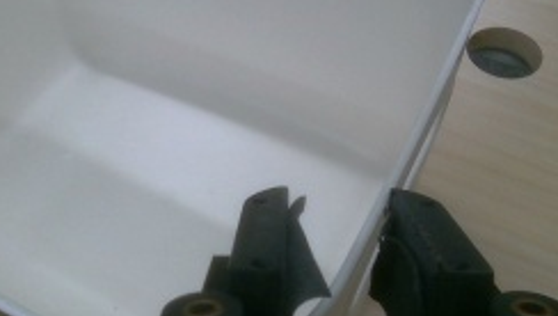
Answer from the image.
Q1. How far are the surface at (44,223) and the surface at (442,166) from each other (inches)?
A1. Approximately 8.8 inches.

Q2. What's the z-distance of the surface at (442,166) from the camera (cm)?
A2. Approximately 28.4 centimetres.

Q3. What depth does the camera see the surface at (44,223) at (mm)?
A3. Approximately 272 millimetres.

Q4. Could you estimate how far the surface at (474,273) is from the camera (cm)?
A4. Approximately 7.0 centimetres.

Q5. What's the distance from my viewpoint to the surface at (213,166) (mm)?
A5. Approximately 287 millimetres.

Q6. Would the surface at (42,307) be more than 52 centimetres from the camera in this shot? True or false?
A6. False.

